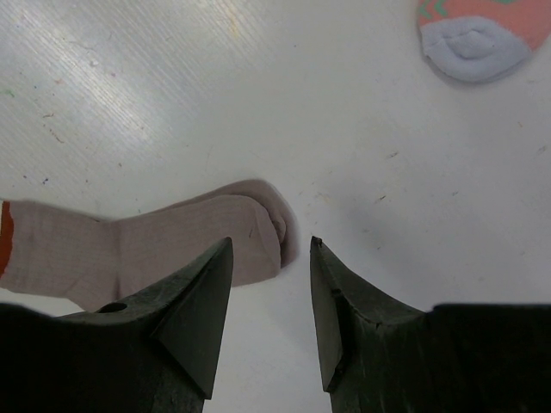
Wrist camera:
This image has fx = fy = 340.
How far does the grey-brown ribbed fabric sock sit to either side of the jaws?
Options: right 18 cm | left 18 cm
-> left 18 cm
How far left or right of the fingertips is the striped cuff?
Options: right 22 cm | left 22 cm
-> left 22 cm
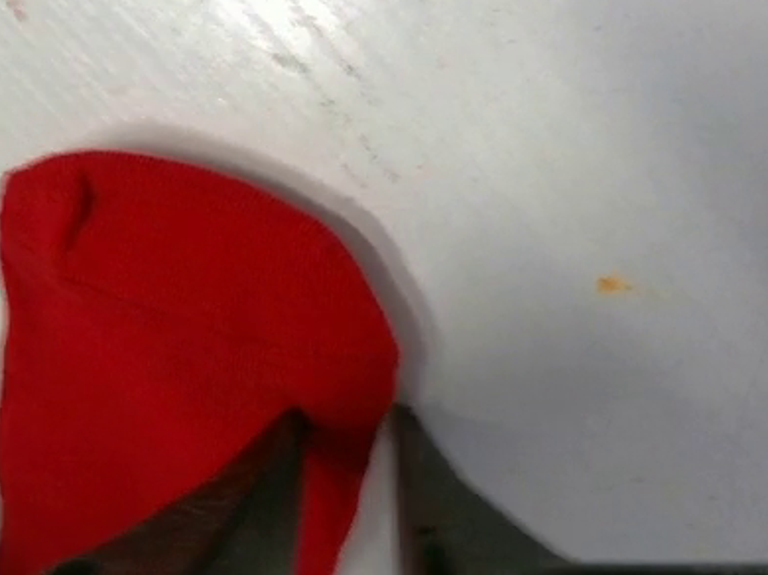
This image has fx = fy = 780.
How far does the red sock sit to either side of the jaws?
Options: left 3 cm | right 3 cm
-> left 3 cm
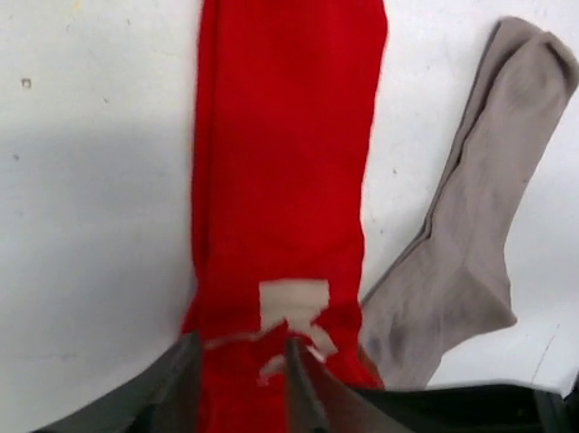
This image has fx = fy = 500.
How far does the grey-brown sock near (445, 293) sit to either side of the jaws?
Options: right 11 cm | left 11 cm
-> right 11 cm
